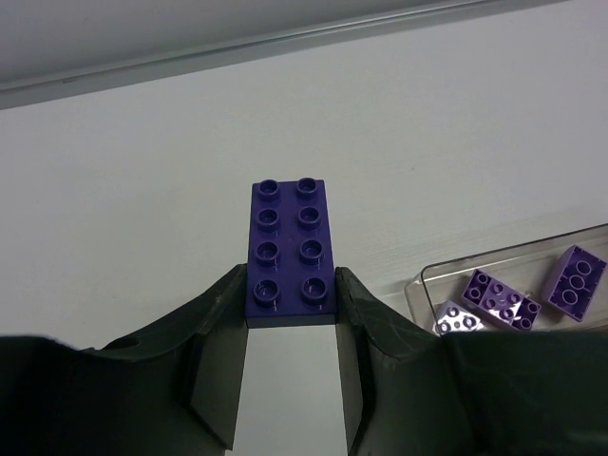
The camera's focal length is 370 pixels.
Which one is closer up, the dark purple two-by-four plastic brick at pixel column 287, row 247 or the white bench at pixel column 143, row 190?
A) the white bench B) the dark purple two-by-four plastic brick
B
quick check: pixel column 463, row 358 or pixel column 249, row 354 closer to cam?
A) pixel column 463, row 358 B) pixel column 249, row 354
A
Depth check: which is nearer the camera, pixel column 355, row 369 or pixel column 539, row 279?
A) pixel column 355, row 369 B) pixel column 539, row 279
A
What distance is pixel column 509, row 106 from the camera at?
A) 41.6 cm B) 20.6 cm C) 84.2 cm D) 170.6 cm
A
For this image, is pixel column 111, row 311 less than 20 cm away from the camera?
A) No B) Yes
A
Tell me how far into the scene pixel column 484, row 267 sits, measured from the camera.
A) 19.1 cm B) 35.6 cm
B
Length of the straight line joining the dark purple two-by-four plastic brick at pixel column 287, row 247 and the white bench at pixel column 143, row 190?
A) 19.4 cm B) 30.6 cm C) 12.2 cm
B
